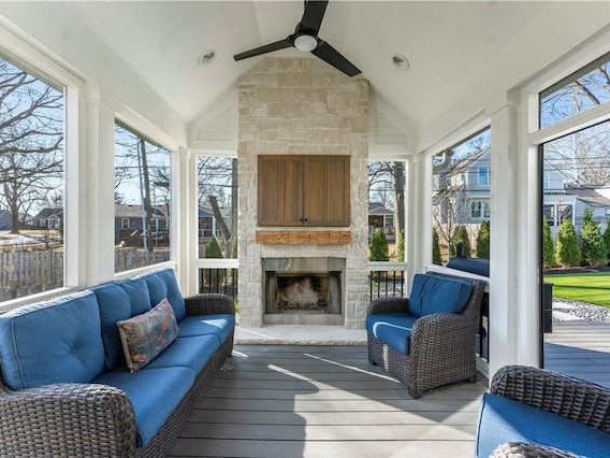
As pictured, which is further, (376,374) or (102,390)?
(376,374)

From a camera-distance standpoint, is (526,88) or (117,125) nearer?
(526,88)

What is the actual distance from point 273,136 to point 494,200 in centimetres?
280

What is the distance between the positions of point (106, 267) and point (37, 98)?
1.29 meters

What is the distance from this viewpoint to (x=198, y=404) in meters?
2.60

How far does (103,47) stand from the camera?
270cm

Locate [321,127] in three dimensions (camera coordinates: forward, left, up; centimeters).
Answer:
(453, -22, 135)

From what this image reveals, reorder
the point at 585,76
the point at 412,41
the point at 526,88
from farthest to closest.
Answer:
1. the point at 412,41
2. the point at 526,88
3. the point at 585,76

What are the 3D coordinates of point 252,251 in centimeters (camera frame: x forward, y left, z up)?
(452, 69, -29)

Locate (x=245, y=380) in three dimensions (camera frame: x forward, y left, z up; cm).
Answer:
(310, 54, -137)

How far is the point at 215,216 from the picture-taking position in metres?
4.89

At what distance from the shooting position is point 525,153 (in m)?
2.58

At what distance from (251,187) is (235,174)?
50 cm

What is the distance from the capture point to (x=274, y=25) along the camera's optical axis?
3.76 m

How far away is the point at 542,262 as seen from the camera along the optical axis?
2.55 meters

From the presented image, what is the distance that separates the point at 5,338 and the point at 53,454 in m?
0.57

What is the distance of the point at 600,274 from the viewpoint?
2.12 meters

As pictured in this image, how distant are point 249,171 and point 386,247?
219 centimetres

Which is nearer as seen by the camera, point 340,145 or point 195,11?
point 195,11

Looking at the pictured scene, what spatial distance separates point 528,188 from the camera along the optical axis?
8.42 feet

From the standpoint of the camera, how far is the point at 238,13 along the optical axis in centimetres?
332

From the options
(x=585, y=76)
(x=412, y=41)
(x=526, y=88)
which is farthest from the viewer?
(x=412, y=41)

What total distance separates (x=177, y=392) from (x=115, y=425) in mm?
494
